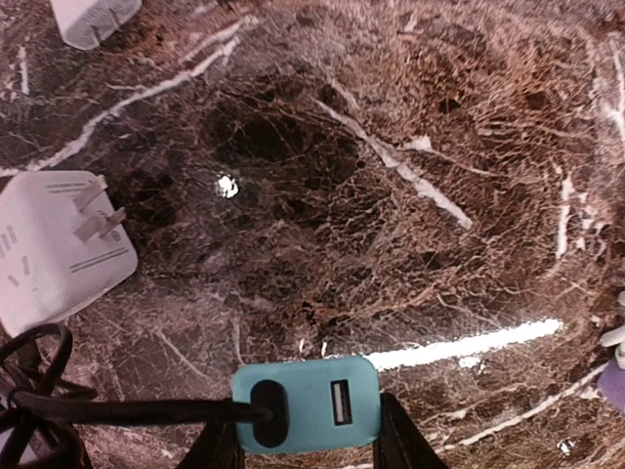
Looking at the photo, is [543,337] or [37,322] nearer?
[37,322]

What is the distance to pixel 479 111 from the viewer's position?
12.6cm

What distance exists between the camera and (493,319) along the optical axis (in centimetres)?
13.9

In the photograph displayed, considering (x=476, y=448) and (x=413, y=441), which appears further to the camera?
(x=476, y=448)

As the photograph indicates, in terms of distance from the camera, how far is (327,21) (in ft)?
0.413

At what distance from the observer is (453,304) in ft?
0.460

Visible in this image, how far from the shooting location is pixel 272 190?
140 millimetres

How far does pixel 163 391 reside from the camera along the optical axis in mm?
165

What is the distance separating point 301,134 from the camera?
0.135 m

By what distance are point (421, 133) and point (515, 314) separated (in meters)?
0.097

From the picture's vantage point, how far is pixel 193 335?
0.156 metres

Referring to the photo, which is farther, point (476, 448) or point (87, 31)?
point (476, 448)

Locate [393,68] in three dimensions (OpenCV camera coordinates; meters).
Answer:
(0.038, -0.071, 0.127)

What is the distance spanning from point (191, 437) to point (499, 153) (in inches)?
8.80

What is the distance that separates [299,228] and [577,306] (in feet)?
0.500

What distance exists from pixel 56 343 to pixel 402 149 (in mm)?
232

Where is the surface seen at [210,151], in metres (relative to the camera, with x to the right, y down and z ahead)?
(-0.041, -0.037, 0.140)
